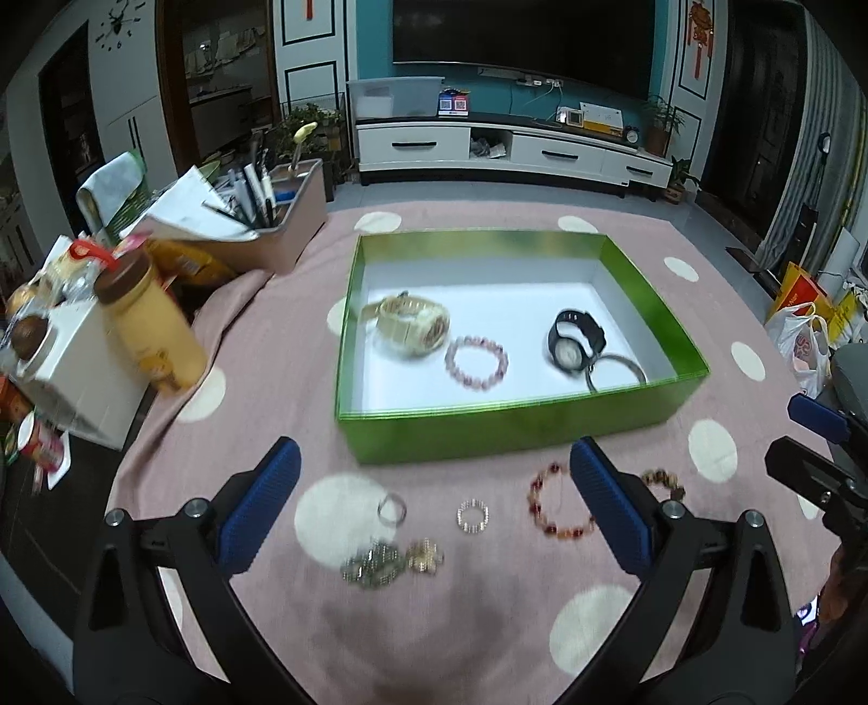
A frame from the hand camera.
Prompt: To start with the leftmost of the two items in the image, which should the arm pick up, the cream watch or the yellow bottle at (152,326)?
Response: the yellow bottle

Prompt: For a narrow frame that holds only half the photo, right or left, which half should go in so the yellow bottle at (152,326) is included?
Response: left

